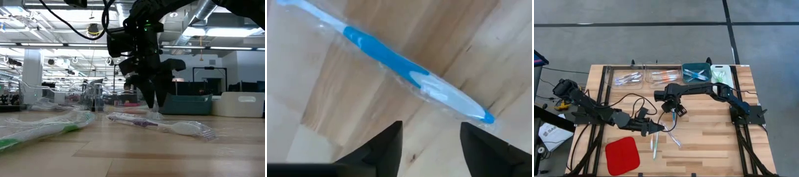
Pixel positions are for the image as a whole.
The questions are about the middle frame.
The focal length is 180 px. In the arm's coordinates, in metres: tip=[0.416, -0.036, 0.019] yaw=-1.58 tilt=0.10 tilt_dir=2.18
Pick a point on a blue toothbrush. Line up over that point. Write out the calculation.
Blue toothbrush: pixel (399, 62)
Where the gripper would land: (432, 107)
Offset right in the image ≈ -0.023 m
Offset up in the image ≈ 0.036 m
Image right, in the arm's axes = (cos(yaw), sin(yaw)) = (cos(-1.58), sin(-1.58)) = (-0.009, -1.000)
Image up, in the arm's axes = (-sin(yaw), cos(yaw)) = (1.000, -0.009)
Move = offset right × image right + offset up × image up = -0.023 × (-0.009, -1.000) + 0.036 × (1.000, -0.009) = (0.036, 0.023) m
Goal = tip + move = (0.416, -0.036) + (0.036, 0.023) = (0.452, -0.013) m
Length of the move = √(0.036² + 0.023²) = 0.043 m
Already lined up (within 0.02 m)? 0.043 ≥ 0.02, so no
